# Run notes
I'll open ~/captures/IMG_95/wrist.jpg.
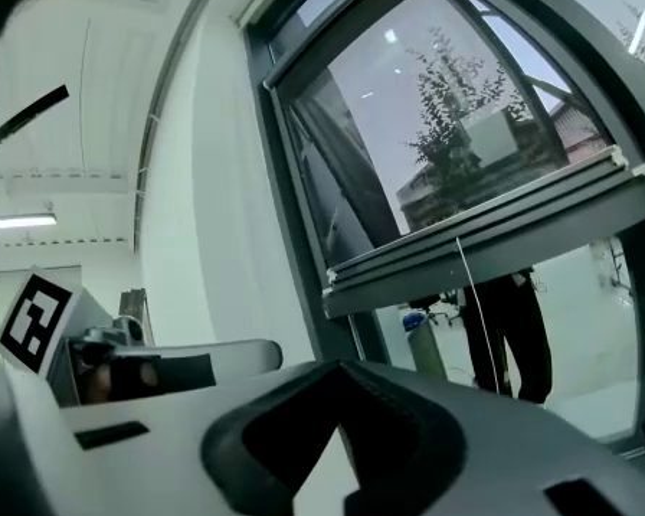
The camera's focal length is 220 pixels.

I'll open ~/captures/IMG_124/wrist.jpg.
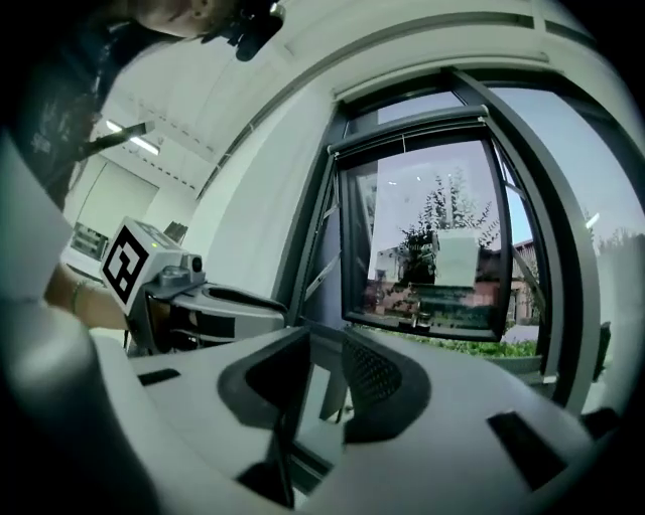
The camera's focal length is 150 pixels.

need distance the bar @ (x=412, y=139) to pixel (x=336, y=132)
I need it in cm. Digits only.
54.1
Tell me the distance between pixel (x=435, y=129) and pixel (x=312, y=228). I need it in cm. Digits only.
60.0
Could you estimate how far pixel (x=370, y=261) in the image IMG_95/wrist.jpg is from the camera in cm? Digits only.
47.7
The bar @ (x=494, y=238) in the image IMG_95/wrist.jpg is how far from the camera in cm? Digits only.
30.5
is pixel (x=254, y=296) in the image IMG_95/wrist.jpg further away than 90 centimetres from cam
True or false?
false
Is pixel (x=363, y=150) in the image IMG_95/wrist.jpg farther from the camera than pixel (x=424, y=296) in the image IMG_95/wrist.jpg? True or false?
true
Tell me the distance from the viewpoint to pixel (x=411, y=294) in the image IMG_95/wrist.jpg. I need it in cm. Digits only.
42.0
